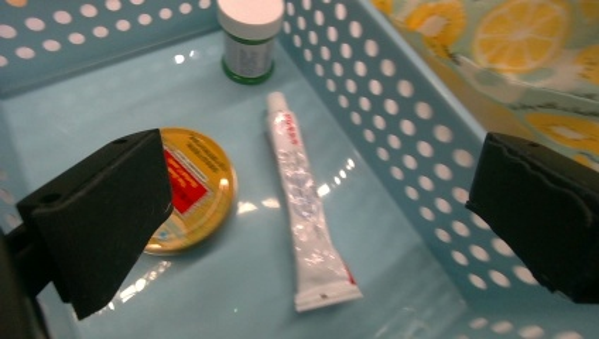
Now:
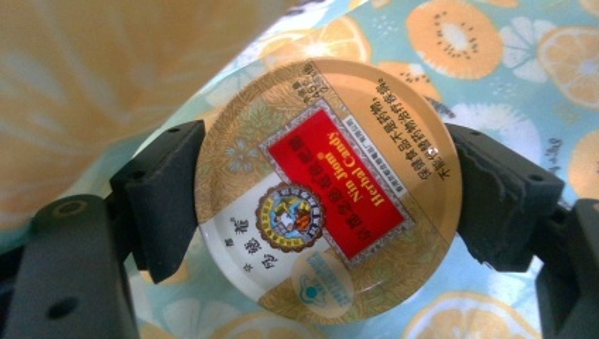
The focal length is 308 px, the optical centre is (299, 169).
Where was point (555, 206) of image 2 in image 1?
on the gripper
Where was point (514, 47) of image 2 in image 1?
out of view
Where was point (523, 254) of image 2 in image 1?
on the gripper
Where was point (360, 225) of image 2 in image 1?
moved
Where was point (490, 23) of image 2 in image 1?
out of view
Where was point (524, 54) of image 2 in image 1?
out of view
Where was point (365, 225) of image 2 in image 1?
moved
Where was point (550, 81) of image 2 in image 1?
out of view
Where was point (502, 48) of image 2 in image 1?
out of view
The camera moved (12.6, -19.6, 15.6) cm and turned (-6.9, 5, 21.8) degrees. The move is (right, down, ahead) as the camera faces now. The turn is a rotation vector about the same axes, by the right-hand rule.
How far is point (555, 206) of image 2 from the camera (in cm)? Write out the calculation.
In image 1: it moves with the camera, so can't triangulate
Estimated depth ≈ 6.4 cm
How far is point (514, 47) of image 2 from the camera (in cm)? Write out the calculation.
In image 1: out of view, so can't triangulate
Estimated depth ≈ 14.9 cm
